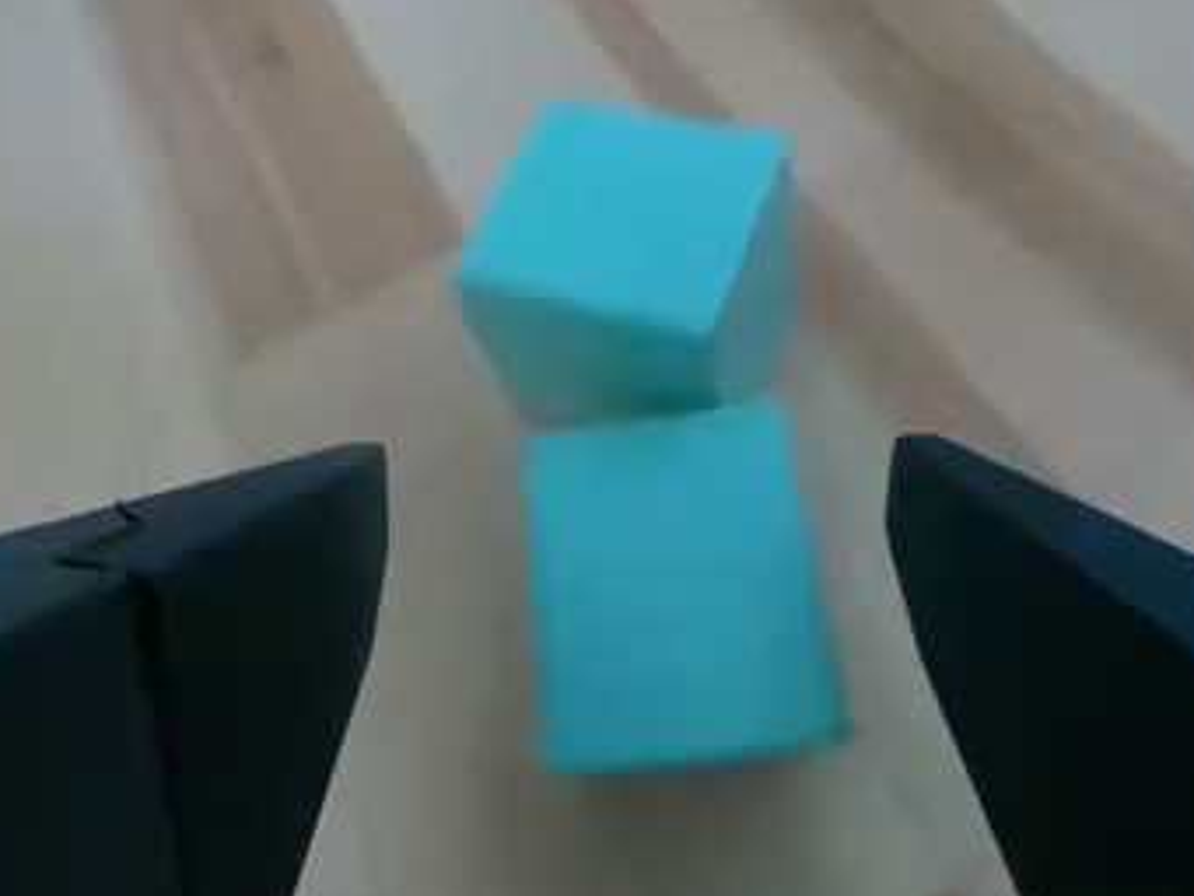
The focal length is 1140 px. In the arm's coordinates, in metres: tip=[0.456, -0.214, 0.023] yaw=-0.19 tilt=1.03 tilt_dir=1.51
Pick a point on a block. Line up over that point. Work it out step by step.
Block: at (684, 649)
Going straight down, the gripper lands at: (641, 516)
Gap right in the image ≈ 0.003 m
Gap up in the image ≈ -0.014 m
Image right, in the arm's axes = (cos(yaw), sin(yaw)) = (cos(-0.19), sin(-0.19)) = (0.982, -0.189)
Image up, in the arm's axes = (-sin(yaw), cos(yaw)) = (0.189, 0.982)
Move = gap right × image right + gap up × image up = 0.003 × (0.982, -0.189) + (-0.014) × (0.189, 0.982) = (0.000, -0.014) m
Goal = tip + move = (0.456, -0.214) + (0.000, -0.014) = (0.456, -0.228) m
Length of the move = √(0.000² + (-0.014)²) = 0.014 m
Lined up before moving (within 0.02 m)? 0.014 < 0.02, so yes
